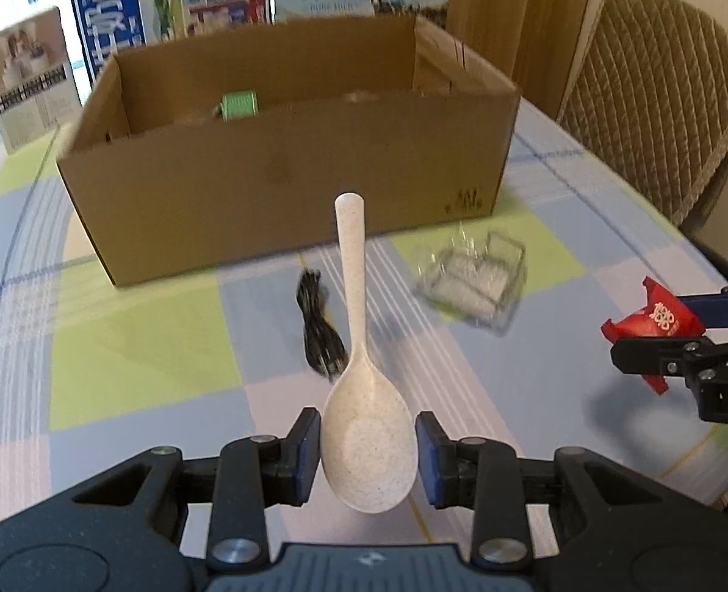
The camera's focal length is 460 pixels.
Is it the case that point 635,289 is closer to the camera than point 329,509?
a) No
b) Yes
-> a
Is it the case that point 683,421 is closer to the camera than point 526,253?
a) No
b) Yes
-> b
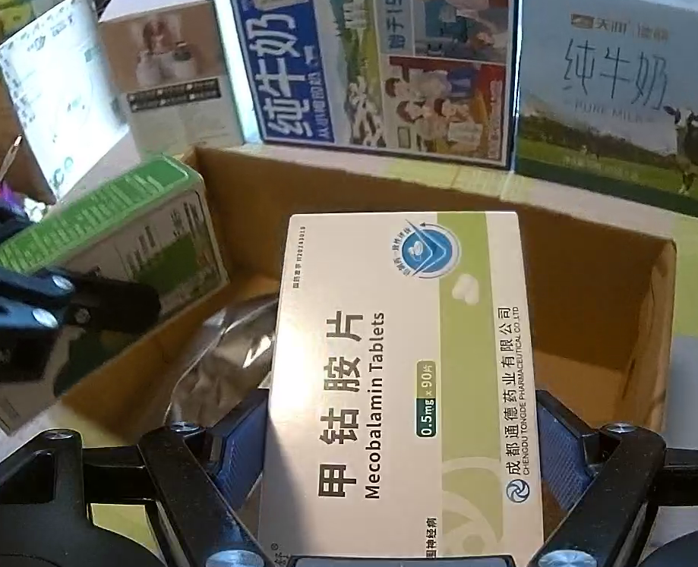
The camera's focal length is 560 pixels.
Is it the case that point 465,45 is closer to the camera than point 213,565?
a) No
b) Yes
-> a
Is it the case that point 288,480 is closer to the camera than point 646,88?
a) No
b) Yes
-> b
